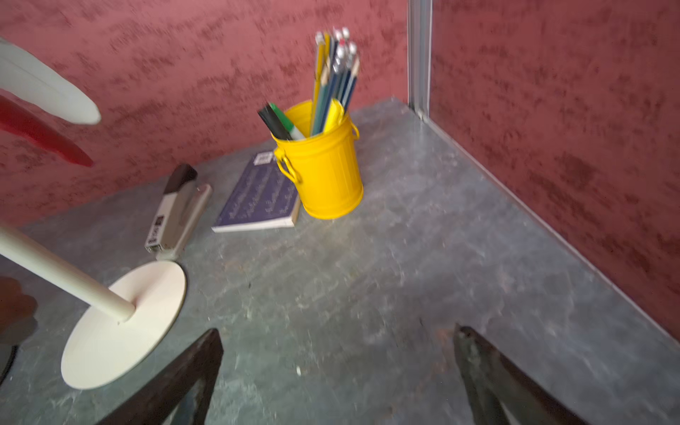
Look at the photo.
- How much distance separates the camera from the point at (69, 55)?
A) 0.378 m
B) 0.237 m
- A) 0.378 m
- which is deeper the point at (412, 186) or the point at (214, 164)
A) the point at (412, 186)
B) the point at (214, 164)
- B) the point at (214, 164)
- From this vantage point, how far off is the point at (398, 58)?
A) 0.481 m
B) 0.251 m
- A) 0.481 m
